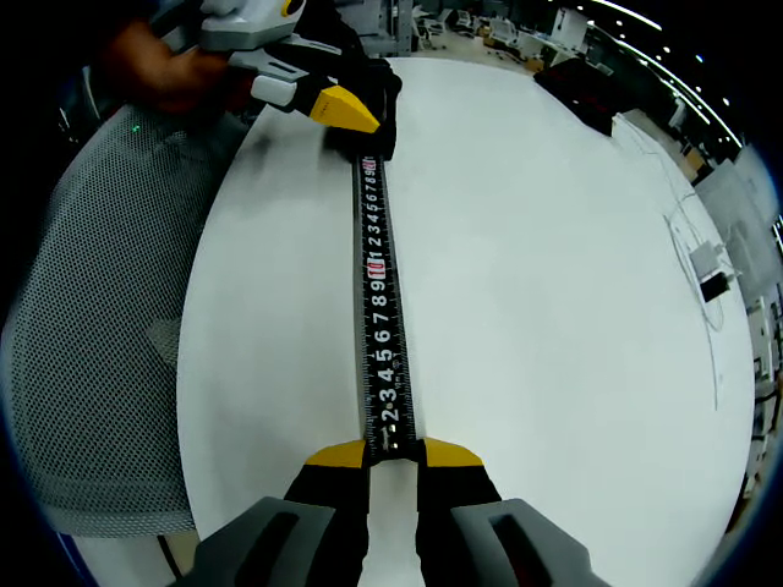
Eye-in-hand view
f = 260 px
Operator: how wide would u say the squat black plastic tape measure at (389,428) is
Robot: That'd be about 0.8 in.
